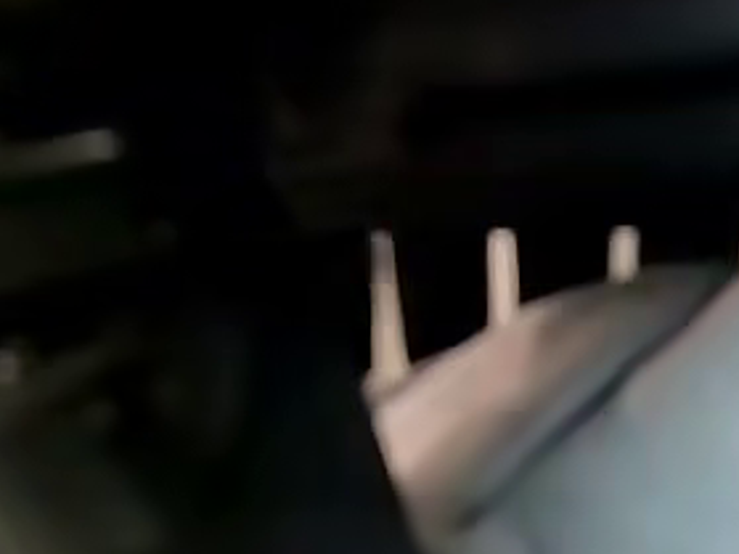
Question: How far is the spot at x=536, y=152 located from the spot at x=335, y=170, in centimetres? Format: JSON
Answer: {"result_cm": 1.9}

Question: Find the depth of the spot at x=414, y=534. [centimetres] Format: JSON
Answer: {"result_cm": 7.5}

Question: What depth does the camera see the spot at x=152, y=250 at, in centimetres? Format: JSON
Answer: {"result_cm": 6.3}

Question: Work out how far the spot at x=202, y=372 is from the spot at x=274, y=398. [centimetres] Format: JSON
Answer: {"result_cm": 0.6}

